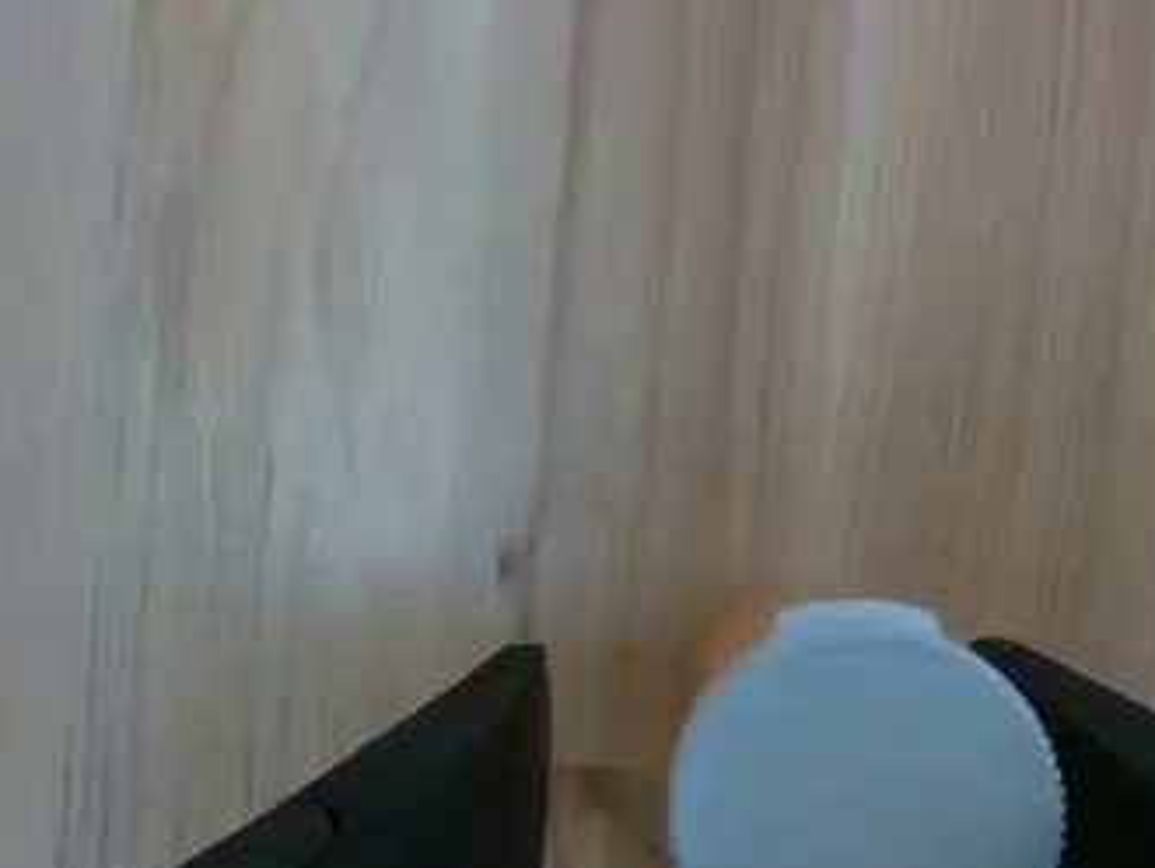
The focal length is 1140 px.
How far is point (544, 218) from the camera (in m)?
0.138
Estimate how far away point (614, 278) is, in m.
0.138
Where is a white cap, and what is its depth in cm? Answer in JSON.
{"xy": [862, 768], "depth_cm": 7.5}
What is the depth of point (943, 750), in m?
0.075
